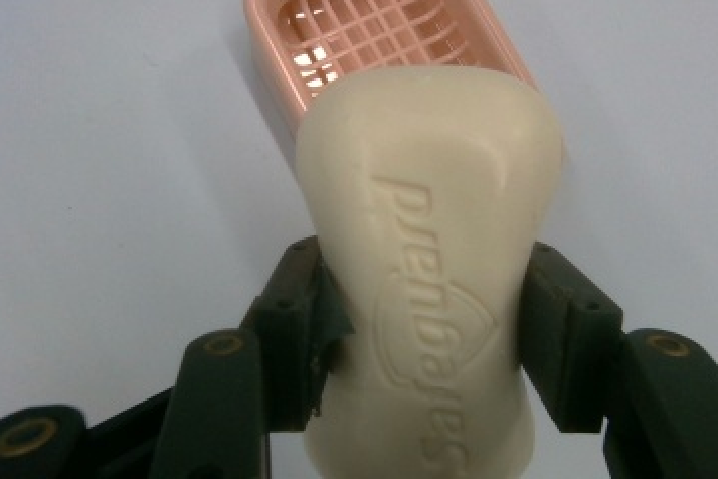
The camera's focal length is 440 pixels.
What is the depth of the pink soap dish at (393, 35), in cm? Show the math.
Real size ≈ 9.3 cm
Opposite edges: (262, 65), (495, 19)
Apparent size = sqrt((495 - 262)^2 + (65 - 19)^2) = 237 px
Distance from the camera = focal length * real size / apparent size = 440 * 9.3 / 237 = 17.3 cm
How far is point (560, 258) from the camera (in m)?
0.090
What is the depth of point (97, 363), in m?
0.162
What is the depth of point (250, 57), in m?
0.182
